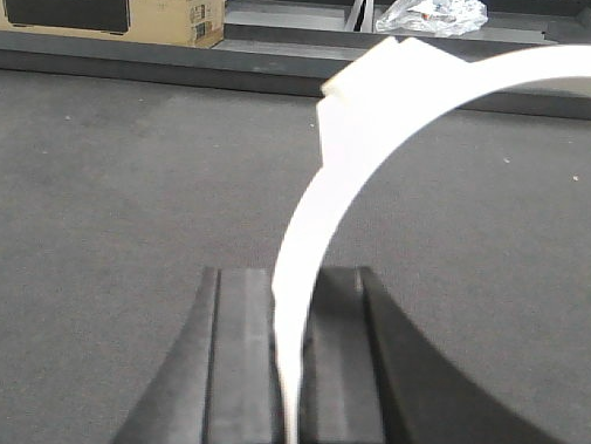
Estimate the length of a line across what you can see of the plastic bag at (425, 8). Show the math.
True size ≈ 26.9 cm
Endpoints: (391, 6), (486, 14)
Size in the image = sqrt((486 - 391)^2 + (14 - 6)^2) = 95 px
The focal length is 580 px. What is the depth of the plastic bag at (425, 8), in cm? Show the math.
Distance from the camera = focal length * true size / size in the image = 580 * 26.9 / 95 = 164.2 cm
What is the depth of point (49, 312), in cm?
59.4
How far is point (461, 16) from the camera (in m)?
1.67
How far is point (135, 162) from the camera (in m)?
0.87
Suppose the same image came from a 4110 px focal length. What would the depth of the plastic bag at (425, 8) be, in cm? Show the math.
Distance from the camera = focal length * true size / size in the image = 4110 * 26.9 / 95 = 1163.8 cm
